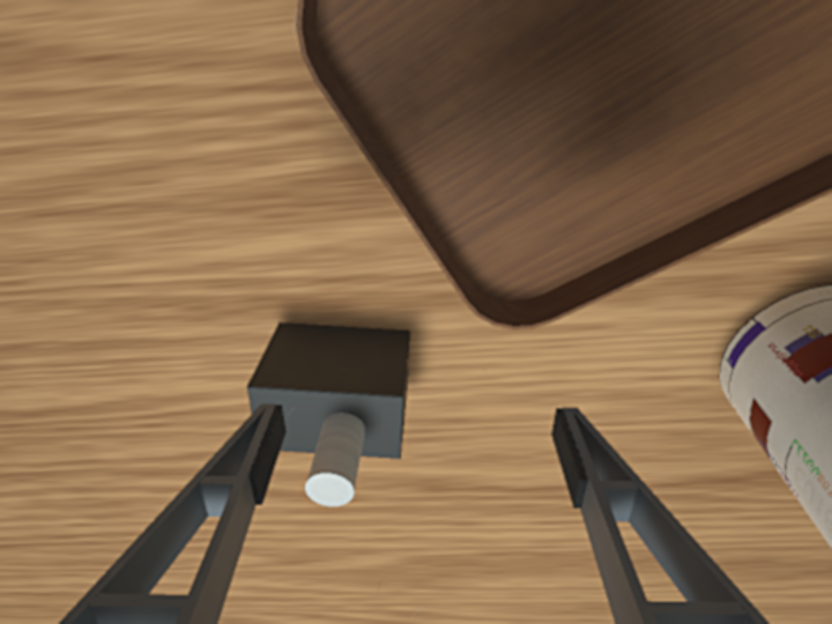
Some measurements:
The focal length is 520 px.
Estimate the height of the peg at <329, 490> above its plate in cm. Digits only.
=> 3.0
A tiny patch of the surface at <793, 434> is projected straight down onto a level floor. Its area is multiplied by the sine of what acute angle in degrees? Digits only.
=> 0
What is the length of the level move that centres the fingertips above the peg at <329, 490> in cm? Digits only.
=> 7.6
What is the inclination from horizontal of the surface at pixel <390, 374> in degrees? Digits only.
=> 90
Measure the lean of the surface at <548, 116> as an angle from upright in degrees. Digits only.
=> 90
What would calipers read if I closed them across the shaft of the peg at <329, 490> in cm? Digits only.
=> 1.7
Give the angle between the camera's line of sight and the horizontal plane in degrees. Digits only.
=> 58
